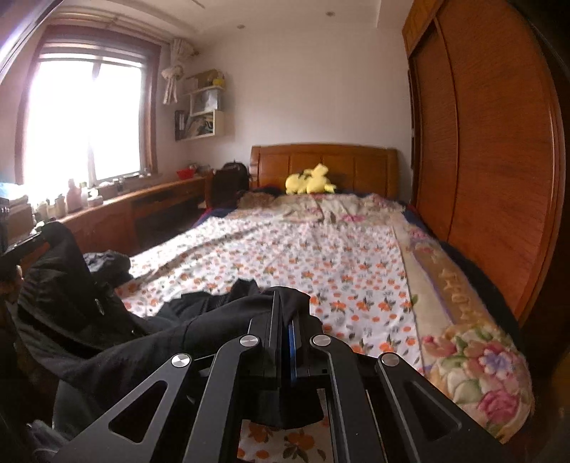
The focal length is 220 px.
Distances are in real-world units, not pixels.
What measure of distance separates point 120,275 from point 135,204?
3.160 feet

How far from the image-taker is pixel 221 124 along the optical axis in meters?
2.078

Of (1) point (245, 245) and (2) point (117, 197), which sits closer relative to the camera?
(1) point (245, 245)

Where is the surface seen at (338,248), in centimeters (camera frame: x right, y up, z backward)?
(24.1, -2.5, -96.8)

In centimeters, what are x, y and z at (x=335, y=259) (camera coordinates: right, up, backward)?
(20.1, -6.9, -86.3)

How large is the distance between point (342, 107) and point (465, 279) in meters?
1.922

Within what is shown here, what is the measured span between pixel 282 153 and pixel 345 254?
60.38 inches

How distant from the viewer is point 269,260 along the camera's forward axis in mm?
877

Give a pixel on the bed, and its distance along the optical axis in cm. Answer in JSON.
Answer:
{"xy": [338, 256], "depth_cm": 88.3}

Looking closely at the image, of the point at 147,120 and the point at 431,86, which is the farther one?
the point at 147,120

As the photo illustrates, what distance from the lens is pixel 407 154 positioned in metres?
1.791

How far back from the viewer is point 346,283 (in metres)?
0.695

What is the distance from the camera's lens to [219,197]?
1687 millimetres

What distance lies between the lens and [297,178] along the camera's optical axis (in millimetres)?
1925

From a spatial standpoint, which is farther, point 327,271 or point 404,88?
point 404,88

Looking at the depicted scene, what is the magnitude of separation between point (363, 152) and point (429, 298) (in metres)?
1.714

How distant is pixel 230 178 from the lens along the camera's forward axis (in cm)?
177.7

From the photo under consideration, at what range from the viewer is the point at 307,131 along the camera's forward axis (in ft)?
6.530
